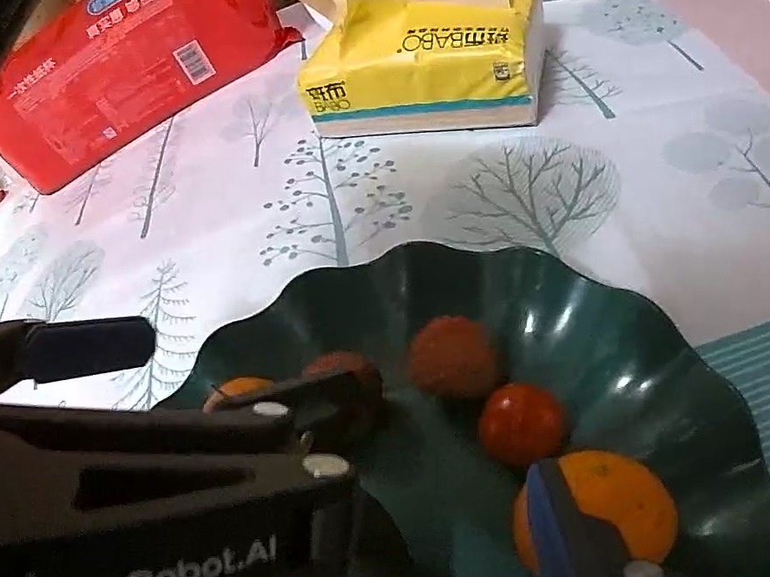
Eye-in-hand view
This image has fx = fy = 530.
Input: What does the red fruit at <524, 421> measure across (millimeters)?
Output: Around 27 mm, I'd say.
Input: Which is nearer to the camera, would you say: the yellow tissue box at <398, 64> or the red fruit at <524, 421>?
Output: The red fruit is closer.
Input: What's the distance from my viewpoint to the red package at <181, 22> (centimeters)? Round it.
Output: It's about 33 cm away.
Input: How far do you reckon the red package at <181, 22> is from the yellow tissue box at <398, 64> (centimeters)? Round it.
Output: Just about 22 cm.
